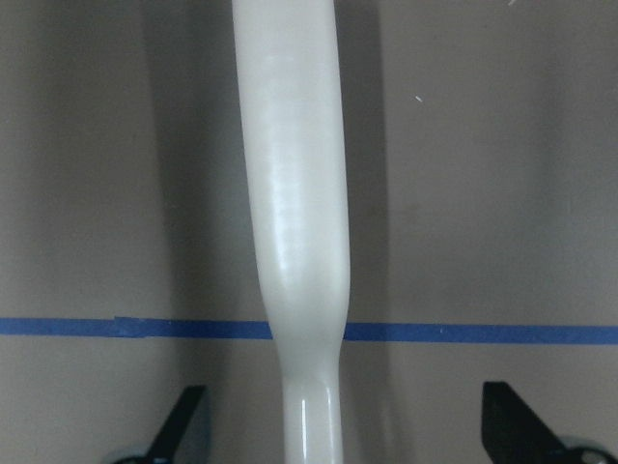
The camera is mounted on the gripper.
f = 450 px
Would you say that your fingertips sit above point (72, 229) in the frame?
no
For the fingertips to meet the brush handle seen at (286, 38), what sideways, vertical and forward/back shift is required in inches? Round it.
left by 1 inch, up by 5 inches and forward by 1 inch
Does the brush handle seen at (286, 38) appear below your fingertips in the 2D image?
no
